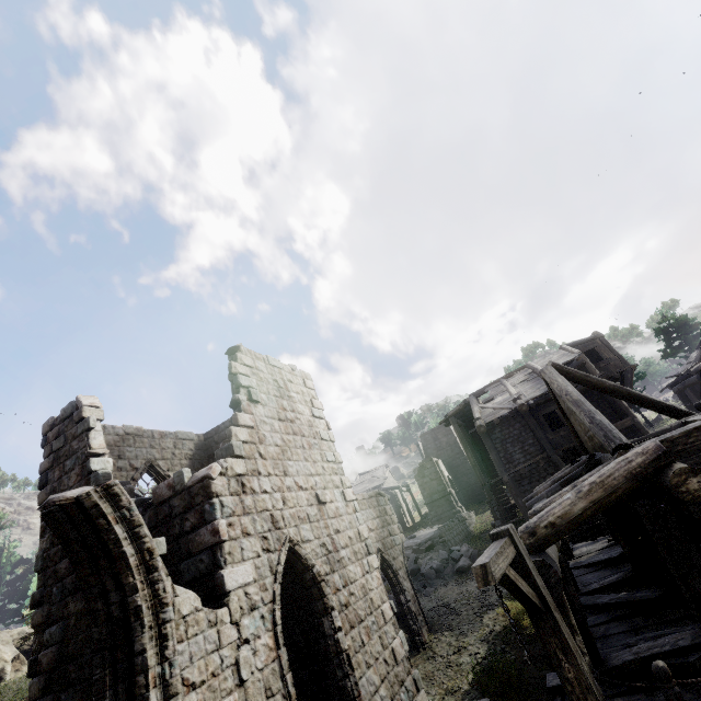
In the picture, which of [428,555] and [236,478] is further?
[428,555]

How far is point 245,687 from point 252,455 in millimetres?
4162

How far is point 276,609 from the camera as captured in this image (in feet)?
22.0

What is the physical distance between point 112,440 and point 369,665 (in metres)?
10.0

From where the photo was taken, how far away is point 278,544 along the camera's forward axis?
25.4 feet

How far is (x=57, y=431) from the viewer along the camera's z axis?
10062mm

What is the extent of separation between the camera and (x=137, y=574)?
500 centimetres

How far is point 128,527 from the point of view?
205 inches

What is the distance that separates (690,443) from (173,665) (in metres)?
9.11

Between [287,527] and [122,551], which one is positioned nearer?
[122,551]

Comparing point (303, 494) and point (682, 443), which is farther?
point (303, 494)

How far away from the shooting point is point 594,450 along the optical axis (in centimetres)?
1127

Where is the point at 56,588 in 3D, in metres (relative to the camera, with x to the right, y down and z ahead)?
(-6.88, 5.57, 8.20)

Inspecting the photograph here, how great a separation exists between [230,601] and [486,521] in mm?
30575

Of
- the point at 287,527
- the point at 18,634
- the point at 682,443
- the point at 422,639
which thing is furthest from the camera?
the point at 18,634

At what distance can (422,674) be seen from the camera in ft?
37.9

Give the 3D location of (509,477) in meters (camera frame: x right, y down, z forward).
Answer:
(8.67, 6.89, 19.08)

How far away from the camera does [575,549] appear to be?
49.8 ft

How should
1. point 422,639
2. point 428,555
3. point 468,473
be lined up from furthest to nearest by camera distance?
point 468,473, point 428,555, point 422,639

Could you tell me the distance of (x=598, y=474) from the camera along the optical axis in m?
5.48

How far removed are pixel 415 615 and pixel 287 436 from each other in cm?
919

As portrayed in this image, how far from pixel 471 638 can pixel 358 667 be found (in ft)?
22.9

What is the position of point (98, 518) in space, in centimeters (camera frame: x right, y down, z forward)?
(-360, 240, 500)
